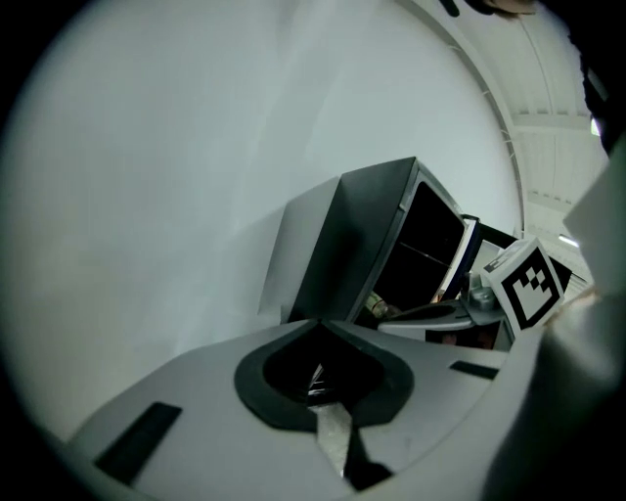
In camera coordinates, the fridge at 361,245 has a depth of 34.6 centimeters.
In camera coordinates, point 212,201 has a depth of 39.1 centimeters.
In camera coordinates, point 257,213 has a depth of 46.3 centimeters.
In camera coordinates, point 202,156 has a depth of 33.0 centimeters.
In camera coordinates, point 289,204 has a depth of 55.1 centimeters.
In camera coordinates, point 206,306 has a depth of 49.3 centimeters.
